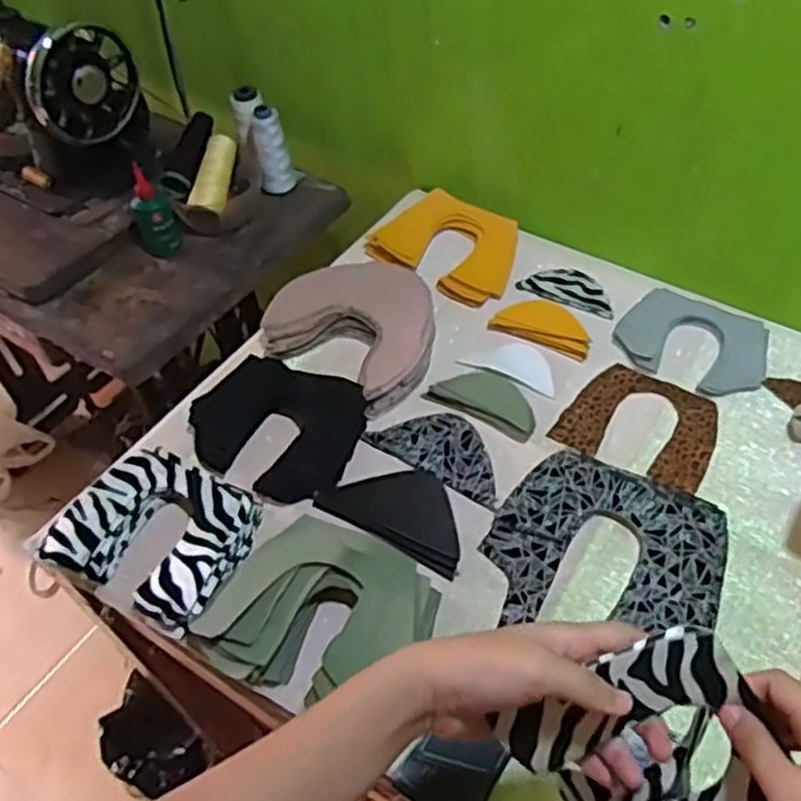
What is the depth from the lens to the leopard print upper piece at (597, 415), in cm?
78.2
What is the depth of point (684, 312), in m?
0.835
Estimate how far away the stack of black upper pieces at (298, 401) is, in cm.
77.0
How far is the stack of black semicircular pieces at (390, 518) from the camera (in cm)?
71.4
